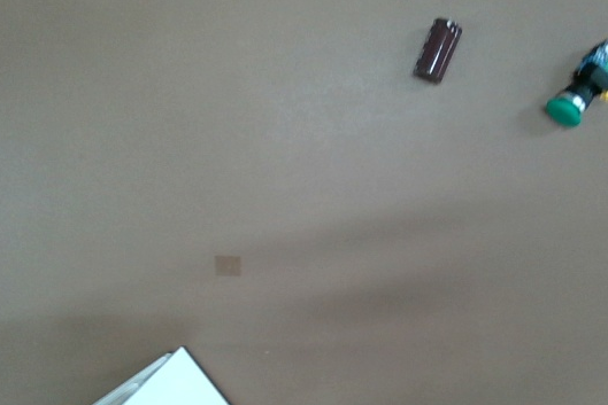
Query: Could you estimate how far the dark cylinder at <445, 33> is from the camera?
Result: 0.421 m.
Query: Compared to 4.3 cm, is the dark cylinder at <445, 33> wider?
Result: Nope.
